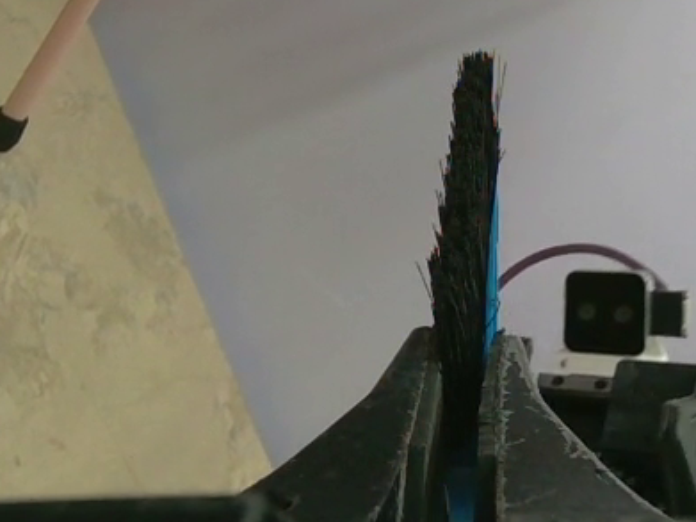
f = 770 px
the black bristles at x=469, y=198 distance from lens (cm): 15.2
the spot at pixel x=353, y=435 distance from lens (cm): 9.7
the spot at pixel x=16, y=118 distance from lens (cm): 51.0
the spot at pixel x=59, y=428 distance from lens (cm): 48.6
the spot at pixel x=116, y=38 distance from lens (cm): 75.5
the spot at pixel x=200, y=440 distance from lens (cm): 64.3
